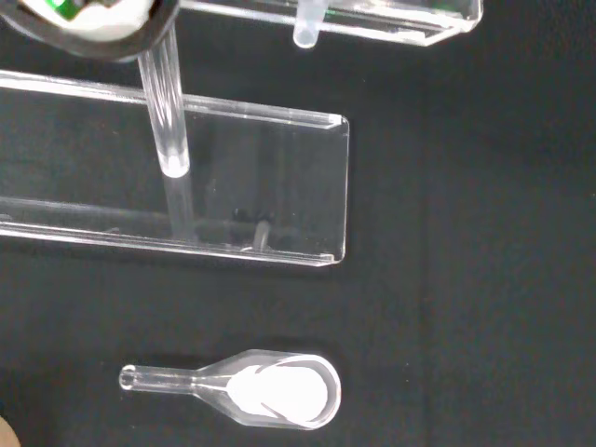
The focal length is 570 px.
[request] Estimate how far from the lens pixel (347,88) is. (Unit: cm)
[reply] 36.3 centimetres
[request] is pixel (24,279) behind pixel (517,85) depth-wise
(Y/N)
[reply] N
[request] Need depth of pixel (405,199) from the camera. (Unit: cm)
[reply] 34.0 centimetres
